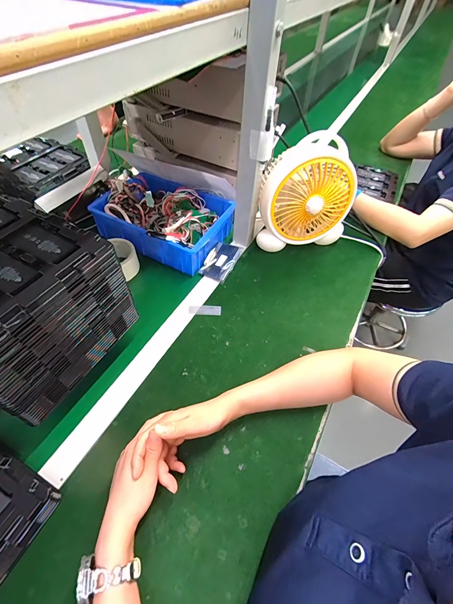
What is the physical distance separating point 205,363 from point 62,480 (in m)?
0.267

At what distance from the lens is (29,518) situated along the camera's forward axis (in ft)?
1.175

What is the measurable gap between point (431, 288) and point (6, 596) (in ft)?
3.872

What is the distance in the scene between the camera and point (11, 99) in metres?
0.210

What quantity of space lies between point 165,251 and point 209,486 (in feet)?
1.509

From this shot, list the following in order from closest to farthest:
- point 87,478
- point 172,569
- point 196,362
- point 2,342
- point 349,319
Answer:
point 2,342
point 172,569
point 87,478
point 196,362
point 349,319

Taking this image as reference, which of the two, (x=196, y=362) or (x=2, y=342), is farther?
(x=196, y=362)

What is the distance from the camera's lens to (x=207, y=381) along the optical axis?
0.508 metres

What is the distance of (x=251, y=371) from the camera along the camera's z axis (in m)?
0.524

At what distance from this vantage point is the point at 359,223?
756 mm

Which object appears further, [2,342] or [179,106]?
[179,106]

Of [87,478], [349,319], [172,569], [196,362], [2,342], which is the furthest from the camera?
[349,319]

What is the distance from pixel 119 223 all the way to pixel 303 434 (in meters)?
0.566

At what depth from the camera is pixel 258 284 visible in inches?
25.54

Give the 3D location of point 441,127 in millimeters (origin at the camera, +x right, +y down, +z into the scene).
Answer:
(659, -534, 893)

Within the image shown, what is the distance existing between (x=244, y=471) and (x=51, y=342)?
1.058ft

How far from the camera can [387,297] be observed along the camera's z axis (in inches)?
40.46

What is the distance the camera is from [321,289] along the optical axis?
65.0 centimetres

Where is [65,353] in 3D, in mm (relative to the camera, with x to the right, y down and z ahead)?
(-220, 70, 397)

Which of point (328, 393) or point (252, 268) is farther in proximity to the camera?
point (252, 268)

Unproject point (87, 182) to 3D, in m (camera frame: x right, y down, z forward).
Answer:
(-0.330, -0.284, 0.691)

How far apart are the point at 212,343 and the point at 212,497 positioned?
0.243m

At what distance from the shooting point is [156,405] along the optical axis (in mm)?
485
